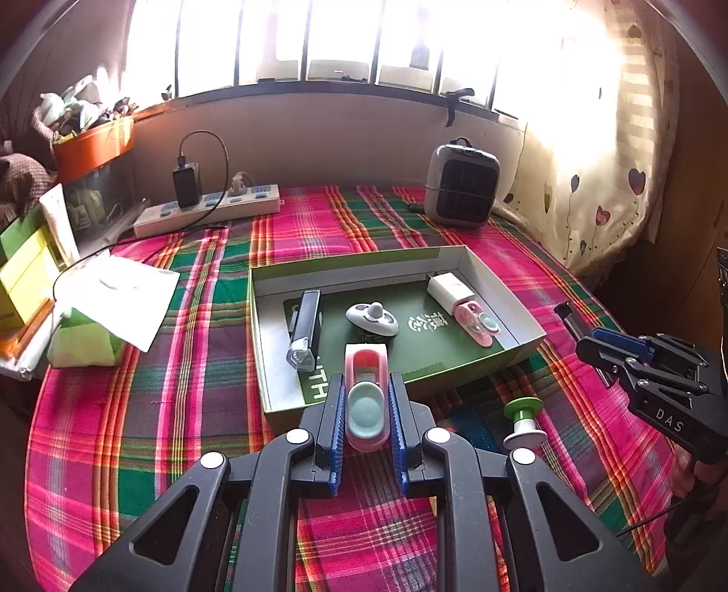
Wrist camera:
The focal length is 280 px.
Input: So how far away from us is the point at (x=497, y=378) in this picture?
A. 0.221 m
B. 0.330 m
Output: A.
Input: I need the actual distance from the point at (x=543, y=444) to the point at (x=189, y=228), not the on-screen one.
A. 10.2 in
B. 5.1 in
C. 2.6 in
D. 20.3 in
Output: D.
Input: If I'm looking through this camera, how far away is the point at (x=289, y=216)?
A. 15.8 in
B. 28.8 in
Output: A.
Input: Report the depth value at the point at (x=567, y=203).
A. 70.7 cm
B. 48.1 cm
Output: B.
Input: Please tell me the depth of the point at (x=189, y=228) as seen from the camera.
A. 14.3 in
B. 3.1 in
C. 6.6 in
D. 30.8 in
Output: A.
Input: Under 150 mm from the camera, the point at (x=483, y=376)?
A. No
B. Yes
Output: A.
